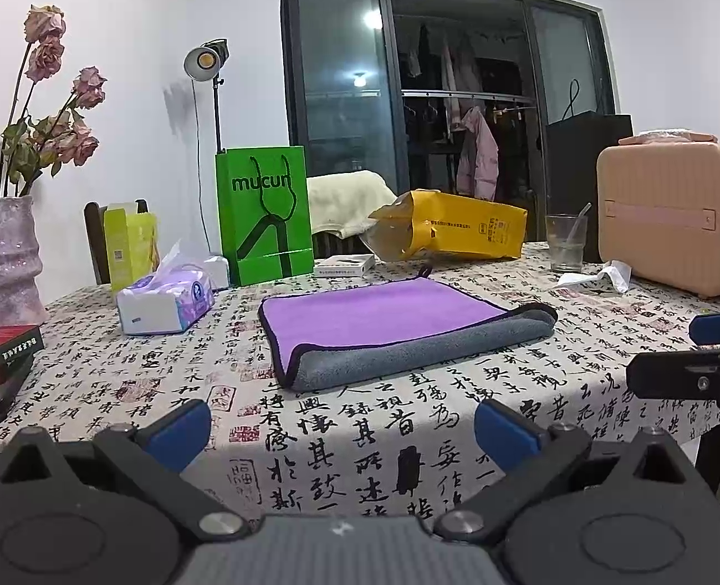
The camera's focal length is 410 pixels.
The distance between the lens and the spot at pixel 346,227 is 68.7 inches.
The distance between the lens and the table at 457,430 is 11.3 inches.
The distance between the lens and the towel at 379,319 is 20.1 inches.
The distance between the lens and the spot at pixel 73,366 is 15.7 inches.
The distance between the lens and the spot at pixel 285,21 is 81.9 inches.
The distance between the lens and the spot at pixel 323,131 is 92.7 inches.
The spot at pixel 686,409 lies at roughly 12.9 inches from the camera.
Of the spot at pixel 467,365 and the spot at pixel 282,14, the lower depth value goes to the spot at pixel 467,365.
